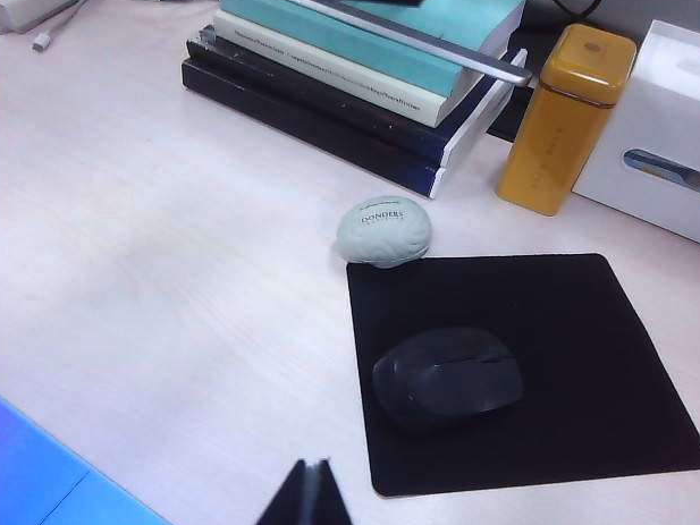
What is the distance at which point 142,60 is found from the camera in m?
0.580

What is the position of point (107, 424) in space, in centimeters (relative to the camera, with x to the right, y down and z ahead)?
(-14.8, 9.9, 31.8)

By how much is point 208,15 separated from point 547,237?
19.82 inches

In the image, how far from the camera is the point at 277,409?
0.332m

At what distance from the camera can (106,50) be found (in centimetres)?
58.8

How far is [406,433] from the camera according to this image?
0.327 m

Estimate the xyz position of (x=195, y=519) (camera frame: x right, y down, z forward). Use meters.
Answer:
(-0.085, 0.142, 0.288)

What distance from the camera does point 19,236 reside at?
407 mm

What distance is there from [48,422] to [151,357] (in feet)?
0.223

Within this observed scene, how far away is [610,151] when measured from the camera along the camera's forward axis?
1.458 ft

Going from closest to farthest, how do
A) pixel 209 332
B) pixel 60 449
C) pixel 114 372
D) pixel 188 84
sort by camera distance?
pixel 60 449 < pixel 114 372 < pixel 209 332 < pixel 188 84

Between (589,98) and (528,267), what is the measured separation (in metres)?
0.137

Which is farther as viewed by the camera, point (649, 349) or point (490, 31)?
point (490, 31)

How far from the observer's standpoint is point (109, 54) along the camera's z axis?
1.914 ft

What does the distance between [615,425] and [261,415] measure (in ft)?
0.764

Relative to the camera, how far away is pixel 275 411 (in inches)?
13.06

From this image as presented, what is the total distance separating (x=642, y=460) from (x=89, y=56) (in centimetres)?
64.4

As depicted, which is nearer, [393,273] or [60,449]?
[60,449]

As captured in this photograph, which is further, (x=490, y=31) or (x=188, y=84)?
(x=188, y=84)

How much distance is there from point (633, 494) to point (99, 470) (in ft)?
1.046

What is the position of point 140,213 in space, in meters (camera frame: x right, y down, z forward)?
(-0.174, -0.040, 0.433)

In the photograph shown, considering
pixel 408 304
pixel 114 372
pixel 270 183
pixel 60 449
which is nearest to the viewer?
pixel 60 449

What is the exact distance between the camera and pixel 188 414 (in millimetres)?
326
